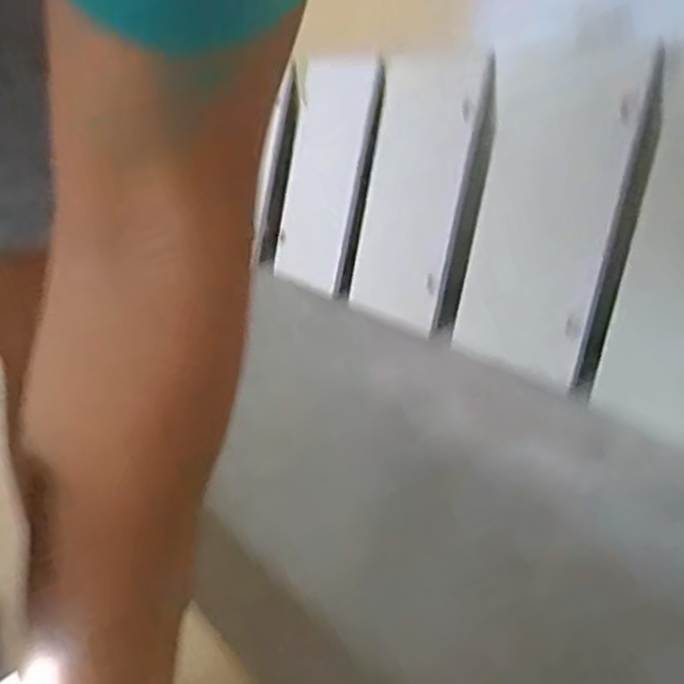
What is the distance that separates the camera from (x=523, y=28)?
4.309ft

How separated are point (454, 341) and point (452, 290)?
0.103m

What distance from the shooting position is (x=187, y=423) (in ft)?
0.912

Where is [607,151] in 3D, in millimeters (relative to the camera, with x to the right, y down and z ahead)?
(433, -310, 1171)

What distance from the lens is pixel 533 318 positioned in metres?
1.270

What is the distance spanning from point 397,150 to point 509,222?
32.4cm

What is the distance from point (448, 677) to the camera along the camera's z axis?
80.1 cm

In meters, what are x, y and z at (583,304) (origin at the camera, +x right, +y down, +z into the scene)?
(0.397, -0.062, 1.183)

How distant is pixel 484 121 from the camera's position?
4.564 feet

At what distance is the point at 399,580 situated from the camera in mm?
846

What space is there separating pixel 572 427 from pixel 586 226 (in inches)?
13.11

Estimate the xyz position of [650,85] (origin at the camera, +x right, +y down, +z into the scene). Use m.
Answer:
(0.479, -0.400, 1.119)

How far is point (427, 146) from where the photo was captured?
1.479 m

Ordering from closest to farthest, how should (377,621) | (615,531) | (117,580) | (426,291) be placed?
1. (117,580)
2. (377,621)
3. (615,531)
4. (426,291)

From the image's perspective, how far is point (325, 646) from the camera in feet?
2.821

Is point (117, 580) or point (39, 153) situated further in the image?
point (39, 153)

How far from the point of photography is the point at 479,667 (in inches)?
31.29

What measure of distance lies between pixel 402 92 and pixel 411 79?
3.3cm

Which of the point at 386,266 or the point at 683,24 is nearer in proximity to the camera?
the point at 683,24

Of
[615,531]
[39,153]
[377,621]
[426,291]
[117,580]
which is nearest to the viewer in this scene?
[117,580]

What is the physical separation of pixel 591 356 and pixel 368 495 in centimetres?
50.3

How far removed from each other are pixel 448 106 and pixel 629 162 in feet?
1.434
